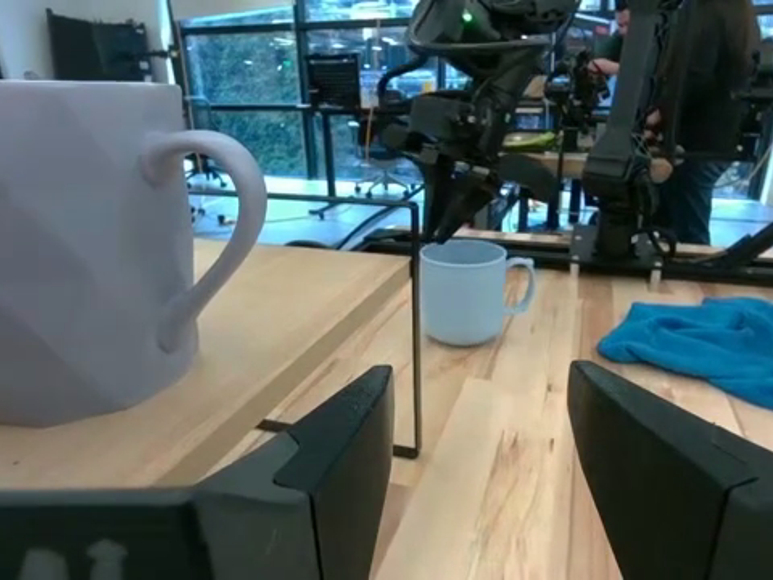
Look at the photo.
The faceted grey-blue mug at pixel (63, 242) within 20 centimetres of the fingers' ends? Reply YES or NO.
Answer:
YES
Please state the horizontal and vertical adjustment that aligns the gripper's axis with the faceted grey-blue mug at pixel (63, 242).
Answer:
left 11.0 centimetres, then up 2.1 centimetres
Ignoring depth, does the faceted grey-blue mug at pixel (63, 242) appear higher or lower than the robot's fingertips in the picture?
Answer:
higher
